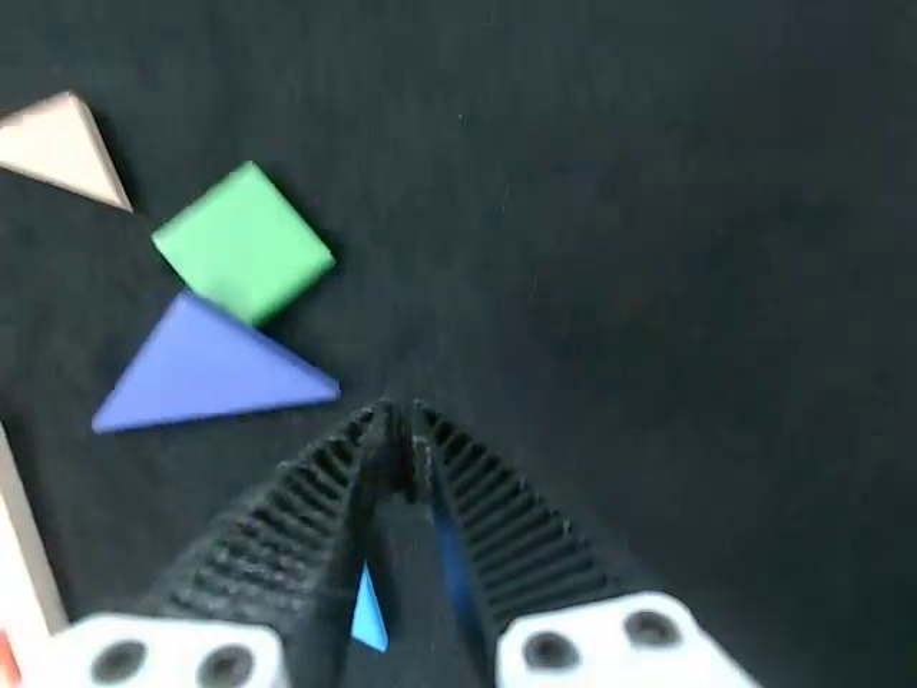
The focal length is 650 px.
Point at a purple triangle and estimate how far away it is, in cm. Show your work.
Position in the image: (202, 366)
Edges: (201, 300), (216, 414)
Size in pixels = sqrt((216 - 201)^2 + (414 - 300)^2) = 115 px
Real size: about 3.1 cm
Depth = focal length * real size / size in pixels = 650 * 3.1 / 115 = 17.5 cm
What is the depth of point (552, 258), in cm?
18.8
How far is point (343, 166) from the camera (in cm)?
19.1
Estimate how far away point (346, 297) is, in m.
0.187
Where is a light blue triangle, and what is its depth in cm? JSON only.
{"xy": [367, 627], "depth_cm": 17.6}
